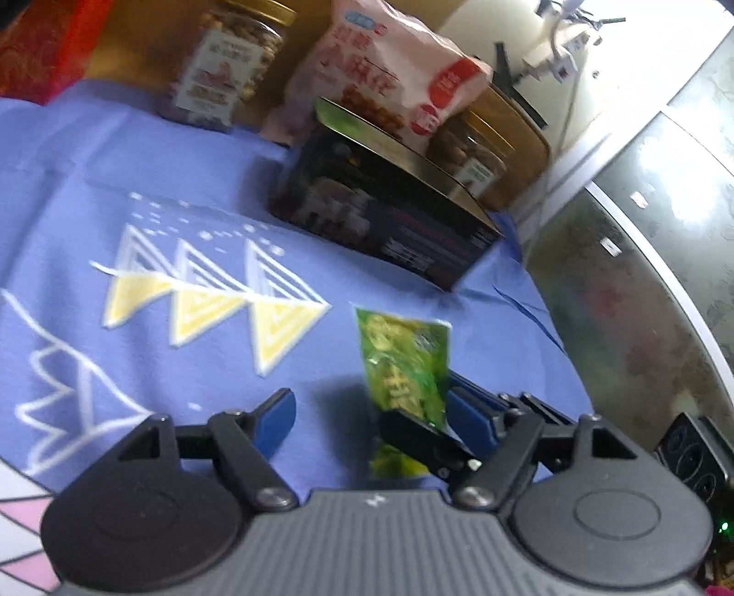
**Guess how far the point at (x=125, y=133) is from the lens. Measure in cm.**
19.6 centimeters

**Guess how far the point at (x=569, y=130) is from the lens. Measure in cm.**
55.5 centimeters

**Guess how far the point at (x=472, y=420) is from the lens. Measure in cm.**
13.2 centimeters

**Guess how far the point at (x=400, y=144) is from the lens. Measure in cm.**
34.7 centimeters

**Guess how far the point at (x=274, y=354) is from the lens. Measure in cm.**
17.6 centimeters

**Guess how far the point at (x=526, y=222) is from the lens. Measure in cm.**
67.2 centimeters

